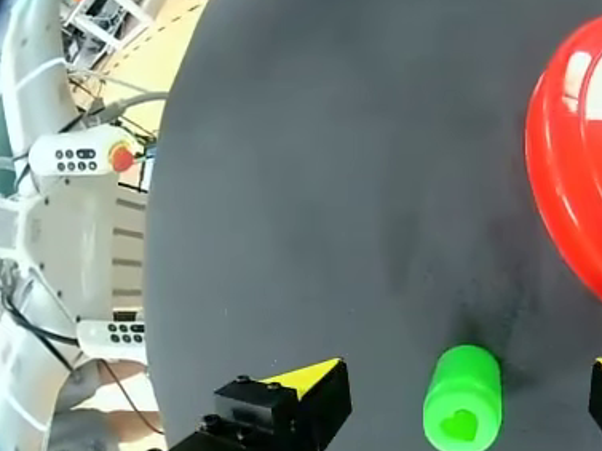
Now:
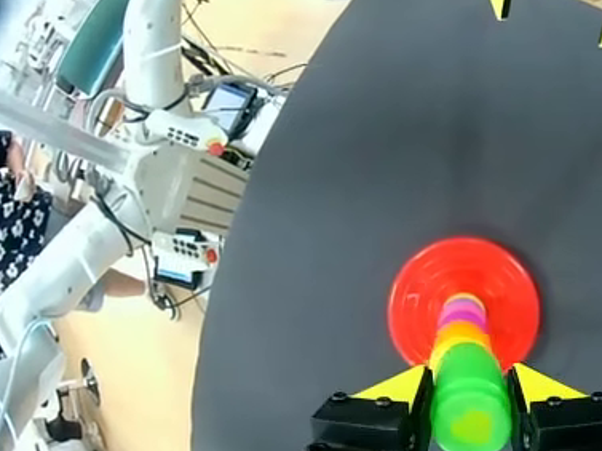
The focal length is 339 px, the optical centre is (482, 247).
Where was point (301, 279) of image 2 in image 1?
[271, 264]
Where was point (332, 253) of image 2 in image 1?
[325, 164]
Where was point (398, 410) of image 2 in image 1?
on the gripper
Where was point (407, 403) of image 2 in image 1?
on the gripper
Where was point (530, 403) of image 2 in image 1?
on the gripper
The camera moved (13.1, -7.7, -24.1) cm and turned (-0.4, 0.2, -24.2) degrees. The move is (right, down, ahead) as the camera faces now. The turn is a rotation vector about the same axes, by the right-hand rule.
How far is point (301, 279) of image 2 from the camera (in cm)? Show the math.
Match in image 1: (271, 264)
Lens distortion: too large to triangulate
Estimated depth ≈ 38.7 cm
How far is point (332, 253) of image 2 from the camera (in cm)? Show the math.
Match in image 1: (325, 164)
Lens distortion: too large to triangulate
Estimated depth ≈ 39.0 cm
